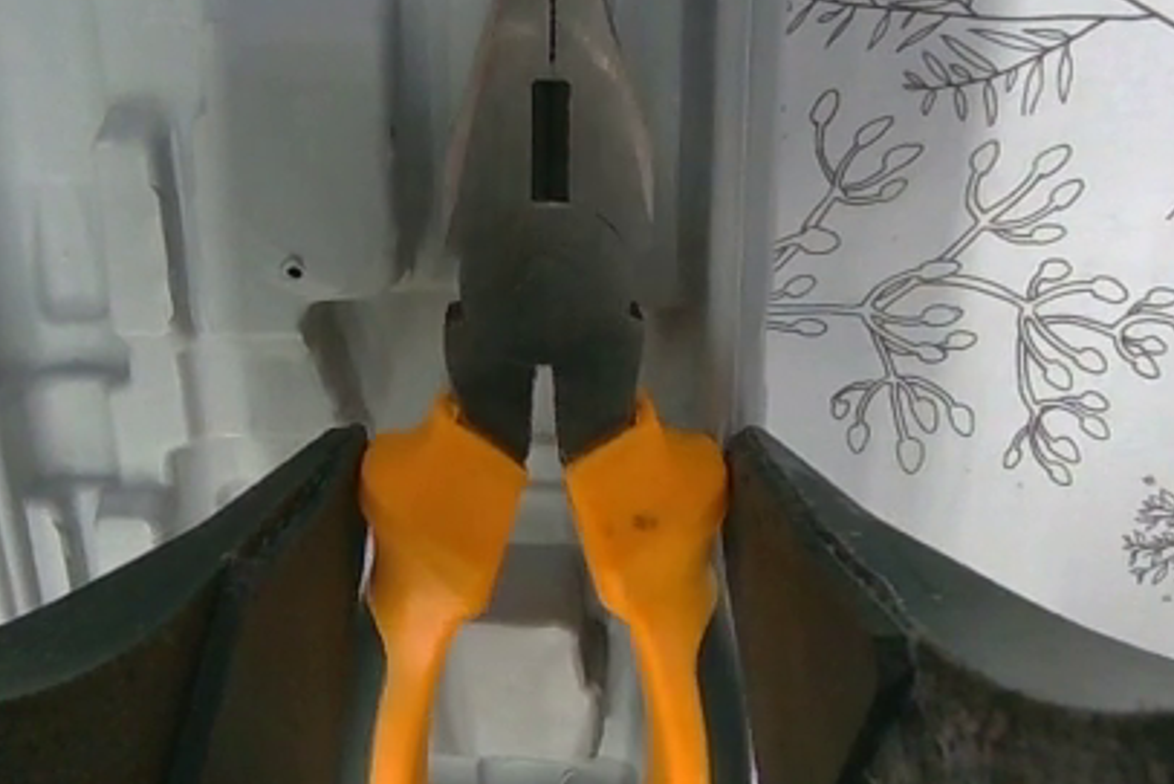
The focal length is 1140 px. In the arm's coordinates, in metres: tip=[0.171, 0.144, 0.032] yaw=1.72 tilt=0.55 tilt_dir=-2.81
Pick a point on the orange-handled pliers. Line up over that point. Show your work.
Orange-handled pliers: pixel (547, 169)
Going straight down, the gripper lands at: (543, 455)
Gap right in the image ≈ 0.002 m
Gap up in the image ≈ 0.040 m
Image right, in the arm's axes = (cos(yaw), sin(yaw)) = (cos(1.72), sin(1.72)) = (-0.149, 0.989)
Image up, in the arm's axes = (-sin(yaw), cos(yaw)) = (-0.989, -0.149)
Move = gap right · image right + gap up · image up = 0.002 · (-0.149, 0.989) + 0.040 · (-0.989, -0.149) = (-0.040, -0.004) m
Goal = tip + move = (0.171, 0.144) + (-0.040, -0.004) = (0.131, 0.140) m
Length of the move = √((-0.040)² + (-0.004)²) = 0.040 m
Already lined up (within 0.02 m)? 0.040 ≥ 0.02, so no
